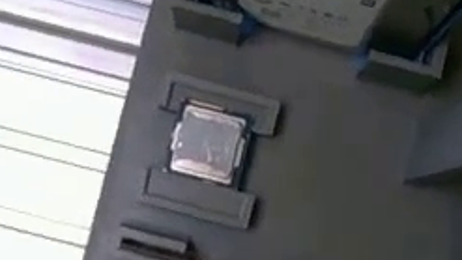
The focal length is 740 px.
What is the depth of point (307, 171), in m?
0.365
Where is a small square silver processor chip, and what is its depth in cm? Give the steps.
Pixel: (208, 144)
Edges: (172, 134), (243, 152)
Size in the image = √((243 − 172)² + (152 − 134)²) = 73 px
Actual size ≈ 3.5 cm
Distance = focal length × actual size / size in the image = 740 × 3.5 / 73 = 35.5 cm
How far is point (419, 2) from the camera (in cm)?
28.1
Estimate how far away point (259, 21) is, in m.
0.351
